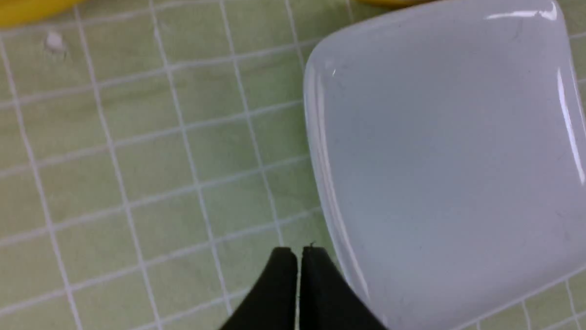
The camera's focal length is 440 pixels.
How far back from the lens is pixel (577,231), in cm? Maybe 37.6 cm.
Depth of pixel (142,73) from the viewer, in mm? Maybe 300 mm.
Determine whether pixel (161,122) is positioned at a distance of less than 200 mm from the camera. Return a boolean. false
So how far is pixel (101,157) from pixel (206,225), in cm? 8.3 cm
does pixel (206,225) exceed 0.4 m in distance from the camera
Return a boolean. false
